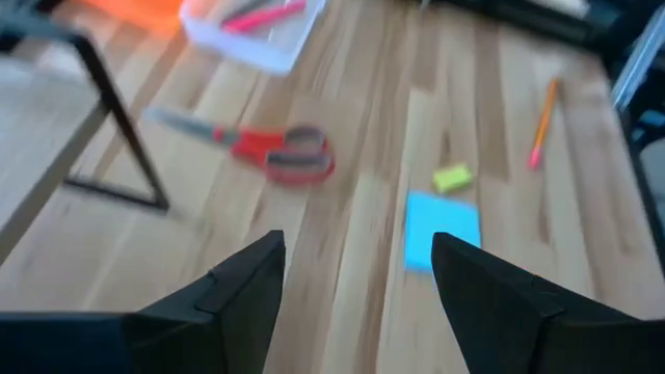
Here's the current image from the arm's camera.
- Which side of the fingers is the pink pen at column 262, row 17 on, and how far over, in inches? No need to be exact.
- 4 inches to the left to line up with the pink pen at column 262, row 17.
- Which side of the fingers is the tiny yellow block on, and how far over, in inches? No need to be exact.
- 5 inches to the right to line up with the tiny yellow block.
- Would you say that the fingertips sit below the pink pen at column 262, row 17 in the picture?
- Yes.
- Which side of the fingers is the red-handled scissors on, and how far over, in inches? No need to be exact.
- 2 inches to the left to line up with the red-handled scissors.
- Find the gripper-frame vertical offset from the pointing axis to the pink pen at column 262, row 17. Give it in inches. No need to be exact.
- Offset is 5 inches up.
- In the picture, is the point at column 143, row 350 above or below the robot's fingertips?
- The point at column 143, row 350 appears below the robot's fingertips in the picture.
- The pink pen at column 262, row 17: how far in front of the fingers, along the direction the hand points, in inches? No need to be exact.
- Around 15 inches to go.
